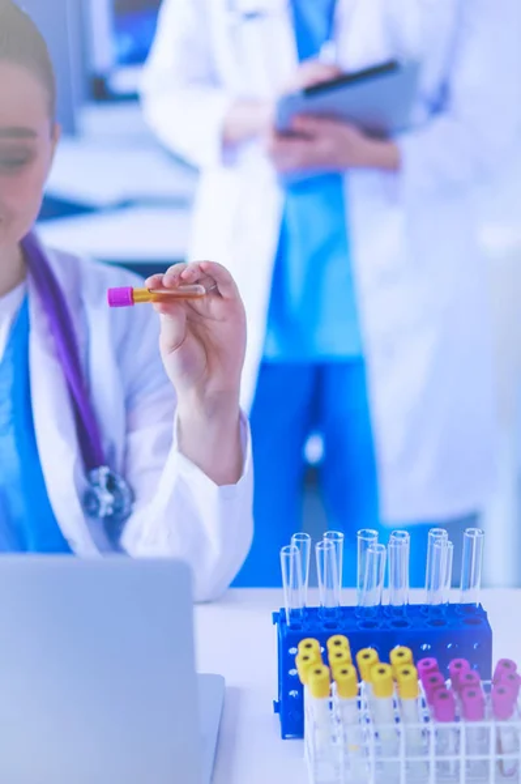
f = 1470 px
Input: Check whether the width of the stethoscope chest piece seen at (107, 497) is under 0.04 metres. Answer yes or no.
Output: No
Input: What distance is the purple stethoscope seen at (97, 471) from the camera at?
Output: 1.55 metres
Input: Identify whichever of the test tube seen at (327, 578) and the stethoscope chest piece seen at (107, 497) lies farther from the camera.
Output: The stethoscope chest piece
